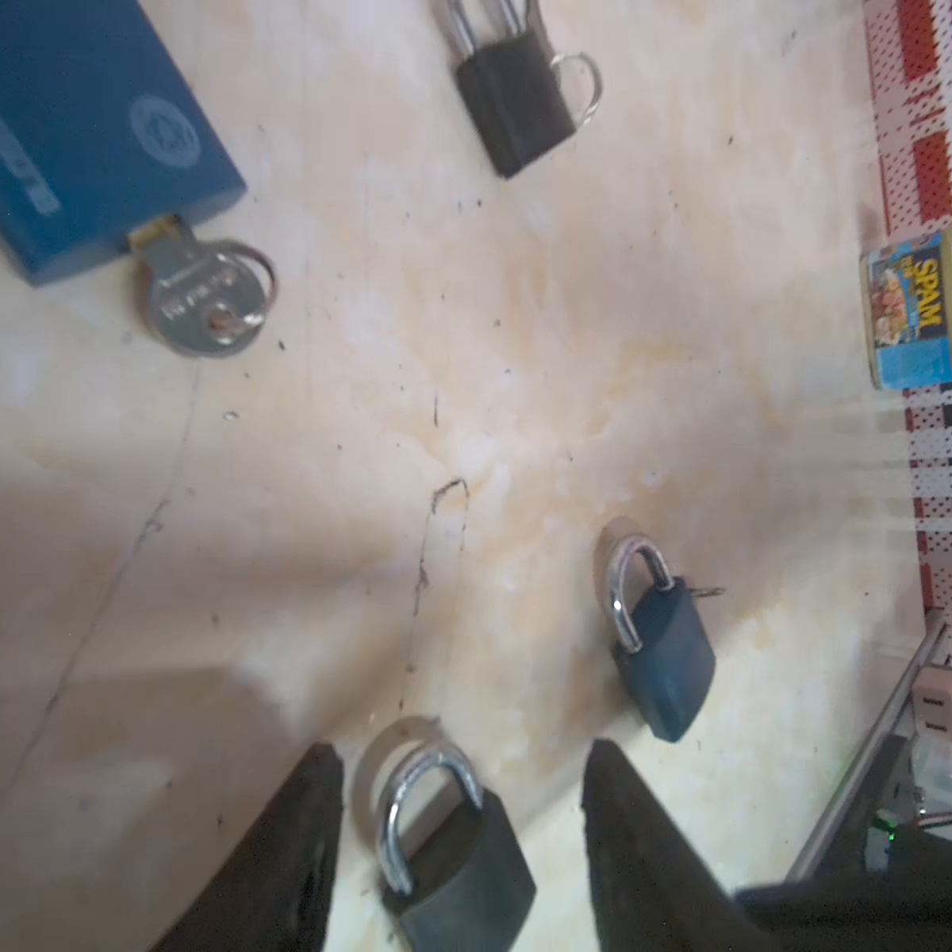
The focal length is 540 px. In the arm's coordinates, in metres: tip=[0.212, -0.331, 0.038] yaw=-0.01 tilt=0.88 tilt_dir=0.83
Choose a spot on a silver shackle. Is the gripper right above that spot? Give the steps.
Silver shackle: pixel (431, 755)
Spot straight below the gripper: (371, 738)
Gap right in the picture ≈ 0.014 m
Gap up in the picture ≈ -0.006 m
Picture right, in the arm's axes = (cos(yaw), sin(yaw)) = (cos(-0.01), sin(-0.01)) = (1.000, -0.010)
Picture up, in the arm's axes = (-sin(yaw), cos(yaw)) = (0.010, 1.000)
Move = gap right × picture right + gap up × picture up = 0.014 × (1.000, -0.010) + (-0.006) × (0.010, 1.000) = (0.014, -0.006) m
New position = tip + move = (0.212, -0.331) + (0.014, -0.006) = (0.226, -0.337) m
Distance to move = √(0.014² + (-0.006)²) = 0.015 m
Lined up (within 0.02 m)? 0.015 < 0.02, so yes
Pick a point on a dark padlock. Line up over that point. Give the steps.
Dark padlock: pixel (458, 894)
Spot straight below the gripper: (371, 738)
Gap right in the picture ≈ 0.017 m
Gap up in the picture ≈ -0.032 m
Picture right, in the arm's axes = (cos(yaw), sin(yaw)) = (cos(-0.01), sin(-0.01)) = (1.000, -0.010)
Picture up, in the arm's axes = (-sin(yaw), cos(yaw)) = (0.010, 1.000)
Move = gap right × picture right + gap up × picture up = 0.017 × (1.000, -0.010) + (-0.032) × (0.010, 1.000) = (0.017, -0.032) m
New position = tip + move = (0.212, -0.331) + (0.017, -0.032) = (0.229, -0.363) m
Distance to move = √(0.017² + (-0.032)²) = 0.036 m
Lined up before moving (within 0.02 m)? 0.036 ≥ 0.02, so no
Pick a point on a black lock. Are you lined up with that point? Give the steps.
Black lock: pixel (506, 74)
Spot straight below the gripper: (371, 738)
Gap right in the picture ≈ 0.025 m
Gap up in the picture ≈ 0.154 m
Picture right, in the arm's axes = (cos(yaw), sin(yaw)) = (cos(-0.01), sin(-0.01)) = (1.000, -0.010)
Picture up, in the arm's axes = (-sin(yaw), cos(yaw)) = (0.010, 1.000)
Move = gap right × picture right + gap up × picture up = 0.025 × (1.000, -0.010) + 0.154 × (0.010, 1.000) = (0.027, 0.154) m
New position = tip + move = (0.212, -0.331) + (0.027, 0.154) = (0.239, -0.177) m
Distance to move = √(0.027² + 0.154²) = 0.156 m
Lined up (within 0.02 m)? 0.156 ≥ 0.02, so no
